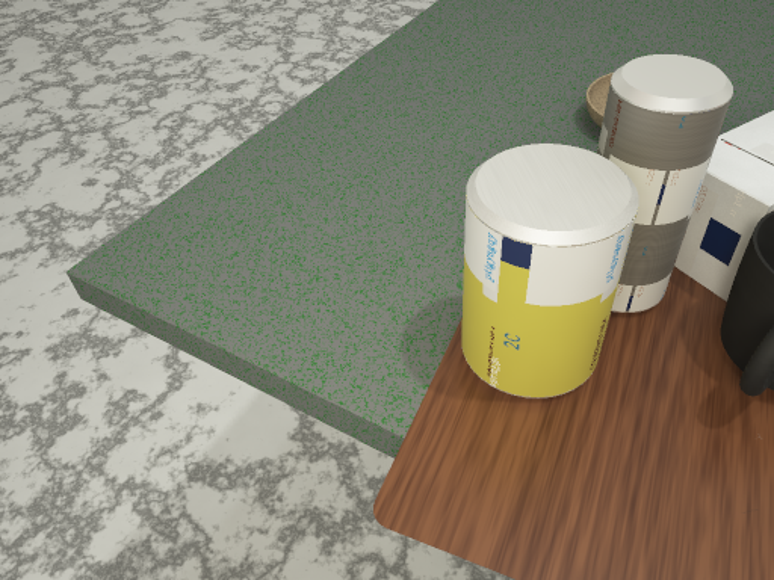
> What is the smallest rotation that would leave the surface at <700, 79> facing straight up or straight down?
0°
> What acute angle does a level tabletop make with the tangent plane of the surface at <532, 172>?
0°
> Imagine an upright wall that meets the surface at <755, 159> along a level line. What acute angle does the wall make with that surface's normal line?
0°
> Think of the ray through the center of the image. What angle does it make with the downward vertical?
46°
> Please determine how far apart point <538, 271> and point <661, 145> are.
87 mm
